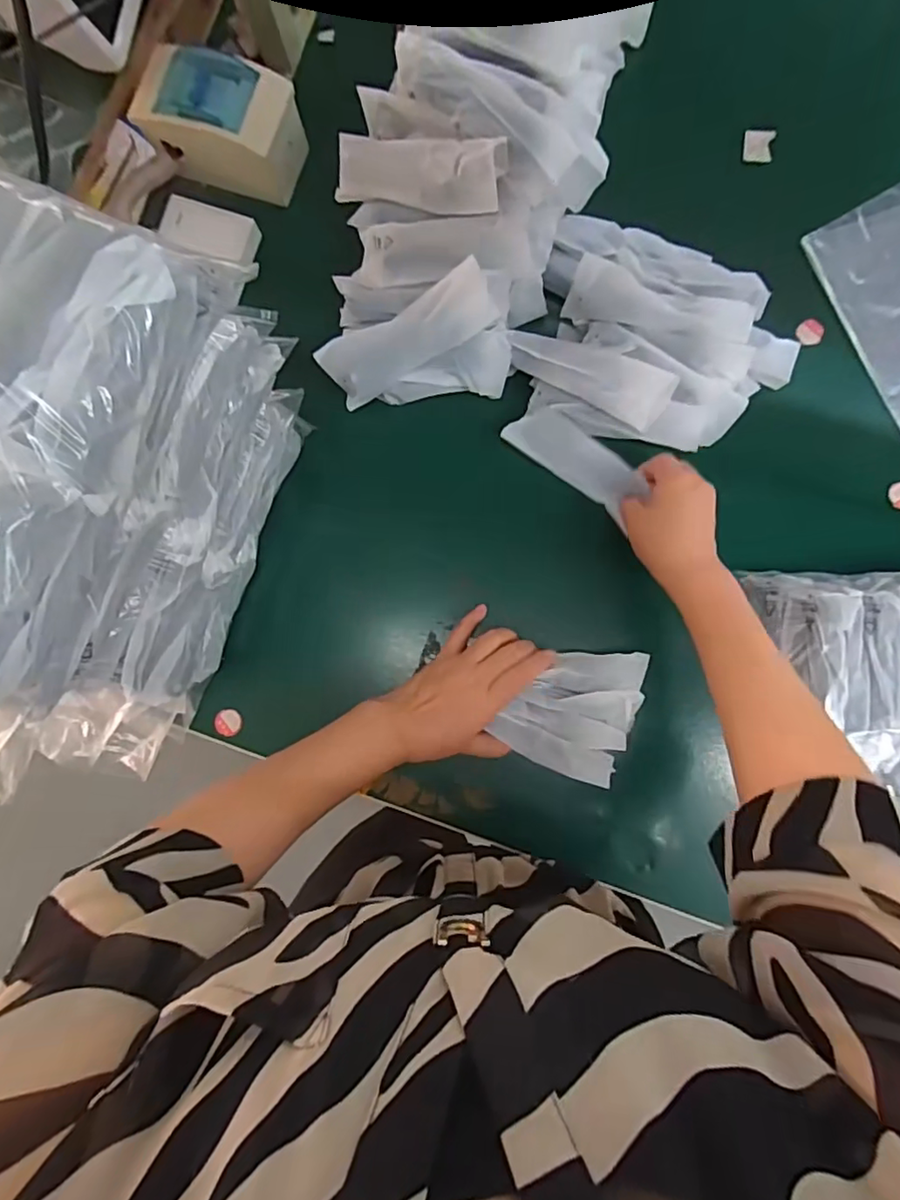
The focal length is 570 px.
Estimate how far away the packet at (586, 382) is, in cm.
48.5
